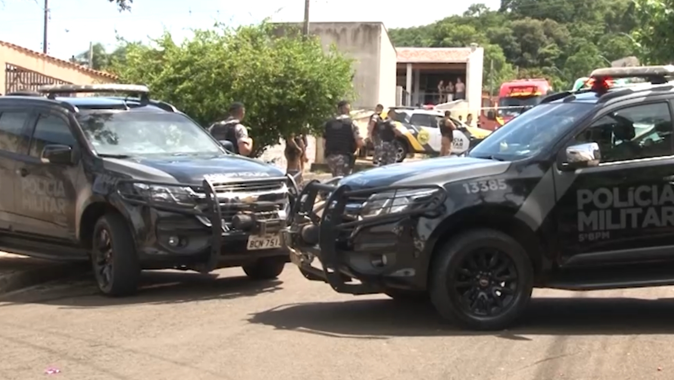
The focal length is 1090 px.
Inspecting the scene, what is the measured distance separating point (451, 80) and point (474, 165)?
59.7m

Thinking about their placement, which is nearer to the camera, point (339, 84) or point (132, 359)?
point (132, 359)

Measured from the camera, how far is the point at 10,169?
37.4 ft

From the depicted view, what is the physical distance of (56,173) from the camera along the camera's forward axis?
10766mm

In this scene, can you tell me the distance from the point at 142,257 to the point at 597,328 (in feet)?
13.3

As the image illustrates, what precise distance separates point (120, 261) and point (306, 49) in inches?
463

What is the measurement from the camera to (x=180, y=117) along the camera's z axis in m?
11.7

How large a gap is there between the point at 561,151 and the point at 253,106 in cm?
1222

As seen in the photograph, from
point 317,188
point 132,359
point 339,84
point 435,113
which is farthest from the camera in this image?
point 435,113

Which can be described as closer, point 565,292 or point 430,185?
point 430,185

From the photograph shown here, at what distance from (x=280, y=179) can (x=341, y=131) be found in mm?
6499

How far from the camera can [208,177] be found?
391 inches

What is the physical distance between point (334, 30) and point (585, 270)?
36833 mm

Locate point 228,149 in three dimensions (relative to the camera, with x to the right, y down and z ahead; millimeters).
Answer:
(-1173, -439, 11820)

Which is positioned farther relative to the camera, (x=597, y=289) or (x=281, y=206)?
(x=281, y=206)

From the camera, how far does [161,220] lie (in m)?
9.70

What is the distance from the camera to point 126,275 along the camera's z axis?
32.5ft

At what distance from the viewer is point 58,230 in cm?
1083

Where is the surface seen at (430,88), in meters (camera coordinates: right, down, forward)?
(5.97, -6.52, 69.66)

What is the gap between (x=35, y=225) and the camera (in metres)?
11.1

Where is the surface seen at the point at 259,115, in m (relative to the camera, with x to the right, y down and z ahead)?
(-1.44, -1.38, 20.26)

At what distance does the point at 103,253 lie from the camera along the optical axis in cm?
1021

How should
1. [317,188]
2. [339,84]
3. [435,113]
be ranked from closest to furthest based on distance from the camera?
[317,188]
[339,84]
[435,113]
